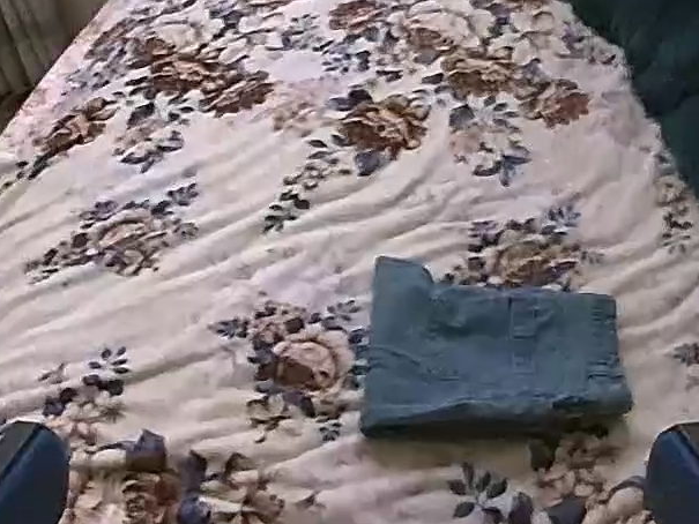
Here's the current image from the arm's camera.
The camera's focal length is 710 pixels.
- What's the camera depth reading for the pants located at [493, 366]? Roughly is fine.
- About 86cm
- I need the length of the pants located at [493, 366]. Roughly is fine.
- About 33cm
